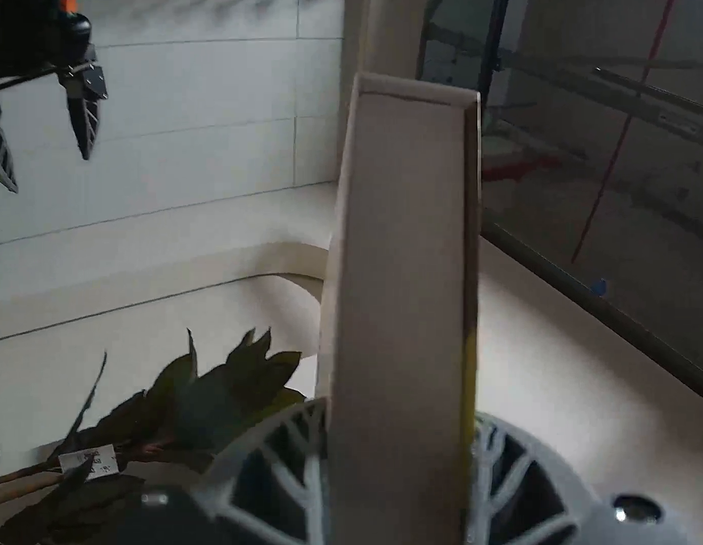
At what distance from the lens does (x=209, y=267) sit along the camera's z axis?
2.330 metres

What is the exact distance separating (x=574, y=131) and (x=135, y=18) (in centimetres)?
230.0

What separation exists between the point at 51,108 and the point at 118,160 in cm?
36.8

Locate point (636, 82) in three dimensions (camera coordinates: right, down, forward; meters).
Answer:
(1.349, -0.916, 2.175)

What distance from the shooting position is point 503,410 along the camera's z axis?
5.509ft

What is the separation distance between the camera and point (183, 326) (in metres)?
2.160

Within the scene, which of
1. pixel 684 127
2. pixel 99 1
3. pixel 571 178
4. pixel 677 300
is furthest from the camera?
pixel 571 178

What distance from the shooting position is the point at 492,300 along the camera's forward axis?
221.4cm

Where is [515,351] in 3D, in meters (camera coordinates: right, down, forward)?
(0.652, 0.321, 1.934)

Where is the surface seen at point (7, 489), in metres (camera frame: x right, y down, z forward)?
(-0.812, 0.505, 1.085)

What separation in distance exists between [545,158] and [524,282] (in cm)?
107.1

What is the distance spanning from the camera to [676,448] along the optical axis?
61.88 inches

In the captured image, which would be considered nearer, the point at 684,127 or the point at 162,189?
the point at 684,127

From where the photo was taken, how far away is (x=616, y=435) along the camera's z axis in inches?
63.40

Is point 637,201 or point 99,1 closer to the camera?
point 99,1

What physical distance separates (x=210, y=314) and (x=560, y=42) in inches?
93.33

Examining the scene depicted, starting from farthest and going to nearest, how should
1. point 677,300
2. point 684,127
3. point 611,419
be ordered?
point 677,300
point 684,127
point 611,419

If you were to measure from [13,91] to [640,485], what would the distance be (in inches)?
107.25

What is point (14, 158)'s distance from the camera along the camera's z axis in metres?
2.034

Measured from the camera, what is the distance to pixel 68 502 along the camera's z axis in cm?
111.7

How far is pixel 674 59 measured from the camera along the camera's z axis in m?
2.060

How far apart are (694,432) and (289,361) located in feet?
4.959

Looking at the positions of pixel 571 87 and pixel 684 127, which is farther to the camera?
pixel 571 87
